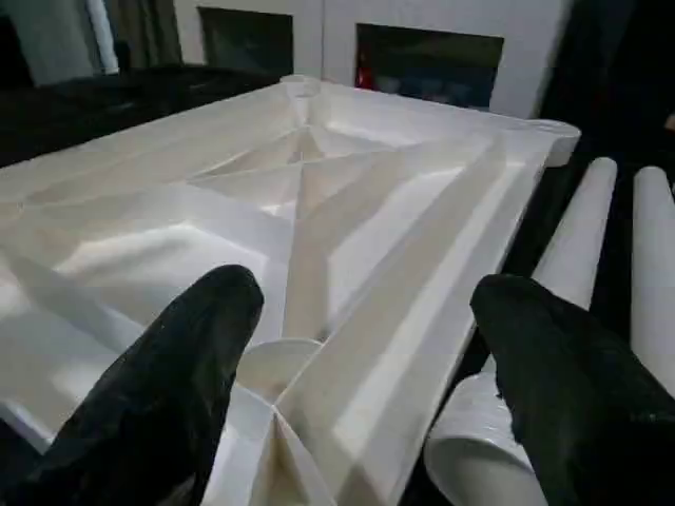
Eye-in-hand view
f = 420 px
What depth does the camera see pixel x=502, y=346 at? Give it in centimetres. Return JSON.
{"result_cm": 8.9}
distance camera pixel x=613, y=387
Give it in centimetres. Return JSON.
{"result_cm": 6.4}
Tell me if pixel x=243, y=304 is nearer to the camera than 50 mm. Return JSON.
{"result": false}
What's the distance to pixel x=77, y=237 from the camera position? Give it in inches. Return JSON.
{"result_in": 11.4}
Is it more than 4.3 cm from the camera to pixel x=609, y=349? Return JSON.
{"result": true}
